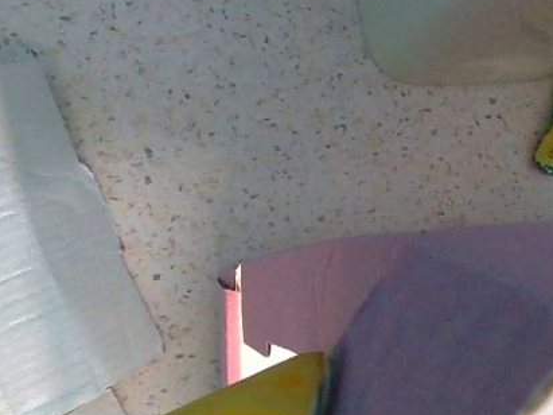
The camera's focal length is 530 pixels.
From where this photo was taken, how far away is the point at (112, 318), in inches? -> It's 8.1 inches away.
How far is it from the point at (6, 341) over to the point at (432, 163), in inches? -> Roughly 7.5 inches.
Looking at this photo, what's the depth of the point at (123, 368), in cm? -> Its depth is about 20.5 centimetres.
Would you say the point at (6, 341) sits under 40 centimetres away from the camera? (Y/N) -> Y.
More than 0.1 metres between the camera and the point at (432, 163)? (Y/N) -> Y.
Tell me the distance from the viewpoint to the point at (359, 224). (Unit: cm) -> Close to 23.8 centimetres.
